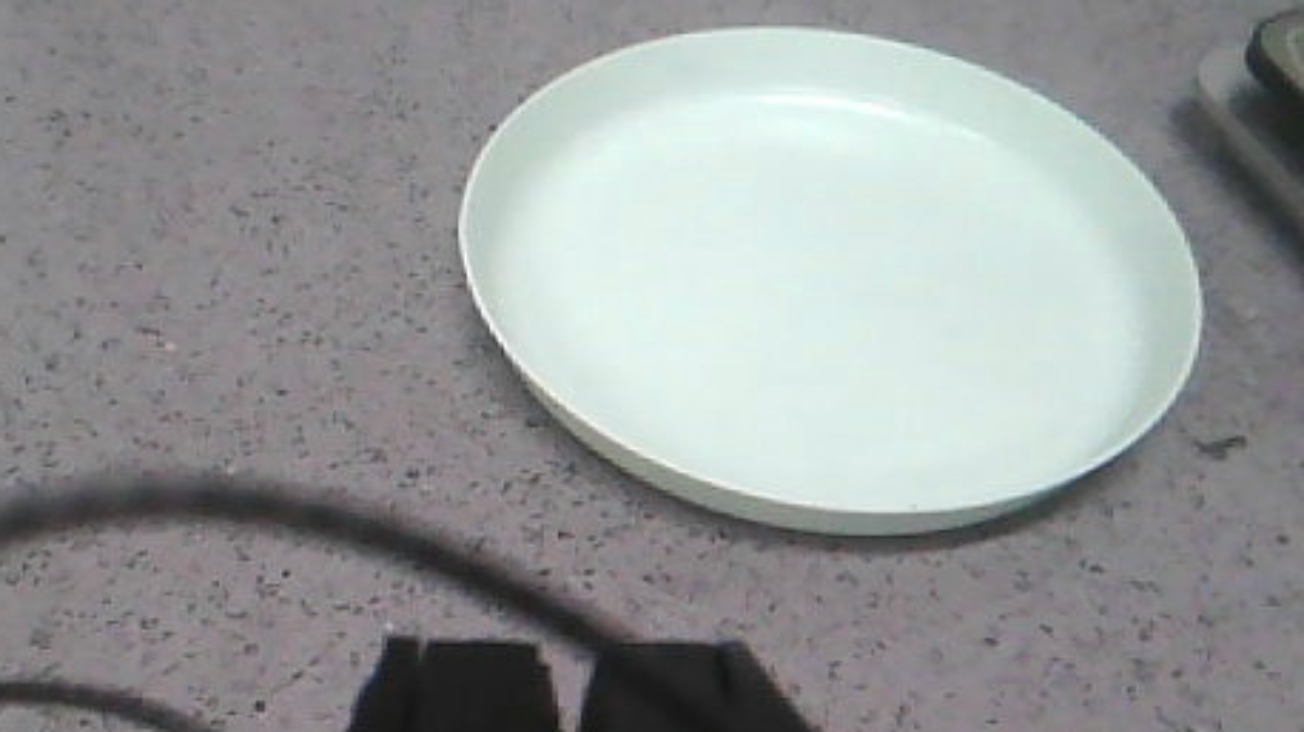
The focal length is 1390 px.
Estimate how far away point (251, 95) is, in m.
0.420
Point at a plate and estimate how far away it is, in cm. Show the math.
Position in the image: (832, 280)
Edges: (458, 233), (1197, 331)
Apparent span = √((1197 − 458)² + (331 − 233)²) = 745 px
Physical span ≈ 17.9 cm
Distance from the camera = focal length × physical span / apparent span = 1390 × 17.9 / 745 = 33.4 cm
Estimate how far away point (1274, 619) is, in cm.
30.2
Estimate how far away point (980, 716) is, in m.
0.283
